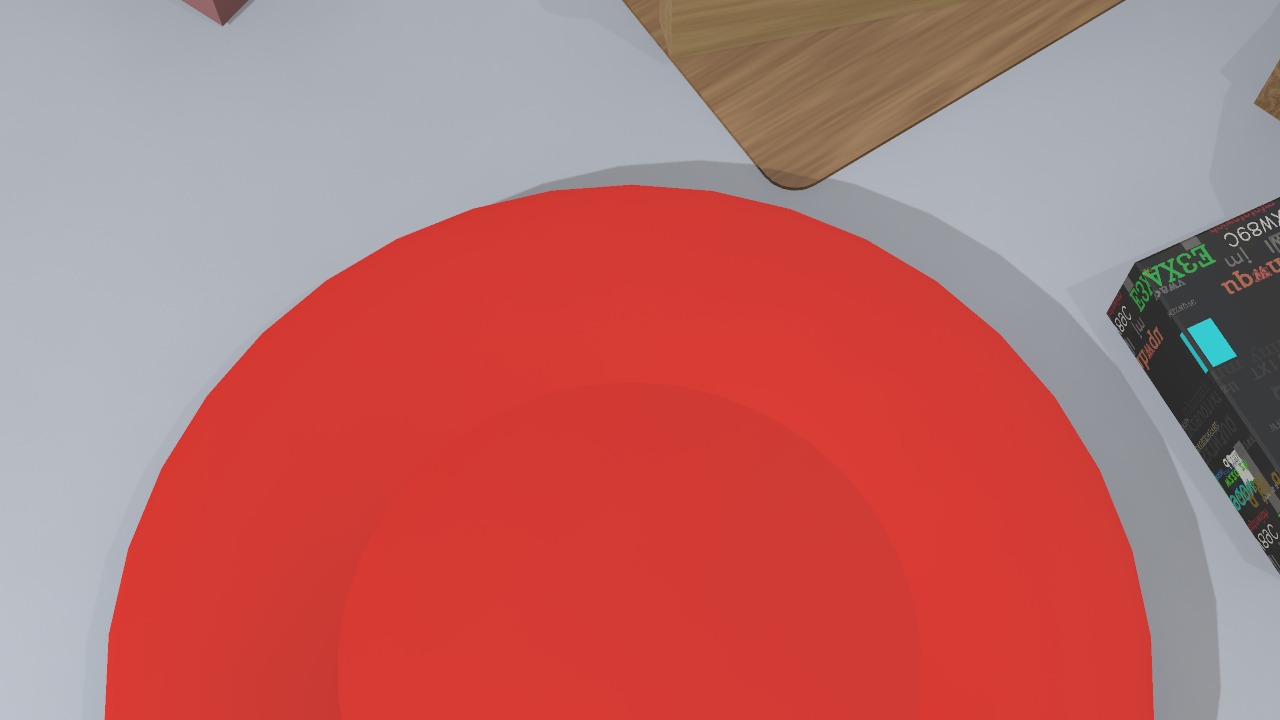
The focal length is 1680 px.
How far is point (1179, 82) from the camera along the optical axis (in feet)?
1.587

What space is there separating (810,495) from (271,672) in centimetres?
14.0

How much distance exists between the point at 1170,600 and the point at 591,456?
0.490 feet

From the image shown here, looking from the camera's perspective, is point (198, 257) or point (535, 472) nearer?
point (535, 472)

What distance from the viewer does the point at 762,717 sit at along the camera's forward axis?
1.325ft

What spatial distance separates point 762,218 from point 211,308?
15.0cm

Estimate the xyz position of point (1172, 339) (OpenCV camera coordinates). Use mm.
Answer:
(134, -5, 424)

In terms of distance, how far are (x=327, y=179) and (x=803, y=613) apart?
17.9cm

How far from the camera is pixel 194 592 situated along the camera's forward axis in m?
0.408

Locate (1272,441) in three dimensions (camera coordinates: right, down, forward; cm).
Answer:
(15.2, 2.0, 40.4)

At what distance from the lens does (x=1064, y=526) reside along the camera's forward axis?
41.3 cm

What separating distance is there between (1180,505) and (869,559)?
0.270ft

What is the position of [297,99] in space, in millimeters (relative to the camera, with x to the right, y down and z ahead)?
(-98, -75, 482)

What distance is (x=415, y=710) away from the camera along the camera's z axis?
1.328 ft

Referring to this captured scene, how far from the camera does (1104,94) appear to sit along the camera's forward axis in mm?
482

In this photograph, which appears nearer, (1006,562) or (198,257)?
(1006,562)

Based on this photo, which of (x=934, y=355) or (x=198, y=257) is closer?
(x=934, y=355)

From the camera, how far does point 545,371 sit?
440 mm

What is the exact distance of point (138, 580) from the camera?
40.6 centimetres

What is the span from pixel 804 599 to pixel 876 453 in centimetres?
4.2

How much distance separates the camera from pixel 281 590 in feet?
1.352
